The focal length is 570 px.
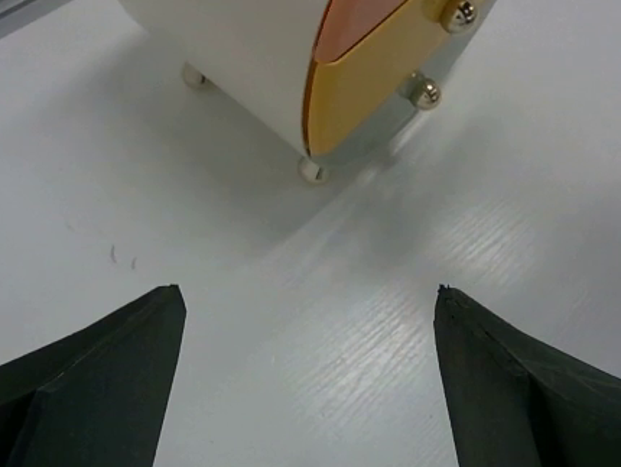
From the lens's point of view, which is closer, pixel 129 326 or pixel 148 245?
pixel 129 326

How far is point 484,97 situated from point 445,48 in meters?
0.096

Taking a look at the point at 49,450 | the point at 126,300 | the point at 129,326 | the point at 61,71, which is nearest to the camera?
the point at 49,450

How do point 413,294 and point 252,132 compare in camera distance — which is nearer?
point 413,294

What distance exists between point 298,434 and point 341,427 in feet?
0.093

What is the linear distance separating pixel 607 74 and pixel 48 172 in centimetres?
47.3

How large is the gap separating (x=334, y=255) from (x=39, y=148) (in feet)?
0.779

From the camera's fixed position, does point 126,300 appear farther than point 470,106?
No

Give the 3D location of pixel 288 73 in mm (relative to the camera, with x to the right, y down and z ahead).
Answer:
(-11, -80, 284)

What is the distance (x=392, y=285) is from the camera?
15.96 inches

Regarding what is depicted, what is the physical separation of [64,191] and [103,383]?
354 mm

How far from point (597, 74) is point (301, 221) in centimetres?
30.0

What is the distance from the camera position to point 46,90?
1.487ft

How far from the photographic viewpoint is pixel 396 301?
40.1 cm

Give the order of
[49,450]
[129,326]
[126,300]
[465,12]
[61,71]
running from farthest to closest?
1. [61,71]
2. [126,300]
3. [465,12]
4. [129,326]
5. [49,450]

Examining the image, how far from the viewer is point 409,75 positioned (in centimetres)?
35.7

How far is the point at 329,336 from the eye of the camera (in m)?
0.389

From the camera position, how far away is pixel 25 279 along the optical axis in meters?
0.394

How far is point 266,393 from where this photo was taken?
37.2 centimetres

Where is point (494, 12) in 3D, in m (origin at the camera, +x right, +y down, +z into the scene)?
(0.169, -0.202, 0.510)

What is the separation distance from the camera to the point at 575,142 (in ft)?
1.510

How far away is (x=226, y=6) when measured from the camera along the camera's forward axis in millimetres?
281

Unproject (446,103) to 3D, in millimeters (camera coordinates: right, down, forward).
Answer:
(114, -109, 469)
